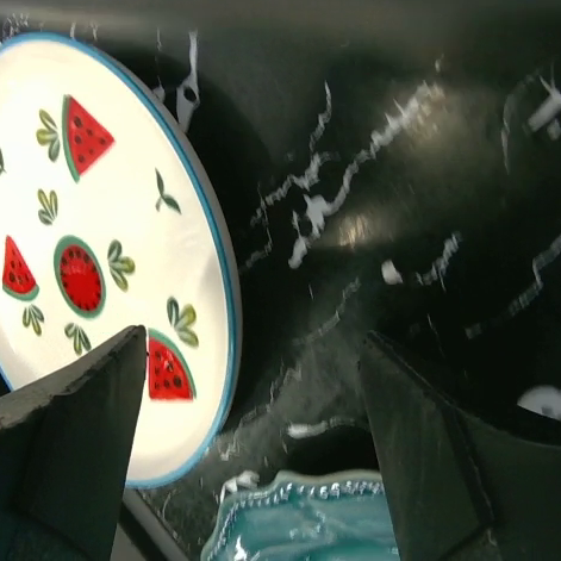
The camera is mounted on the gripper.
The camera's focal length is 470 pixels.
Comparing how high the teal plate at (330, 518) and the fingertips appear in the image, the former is lower.
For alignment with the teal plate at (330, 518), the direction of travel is right.
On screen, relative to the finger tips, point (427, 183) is higher.
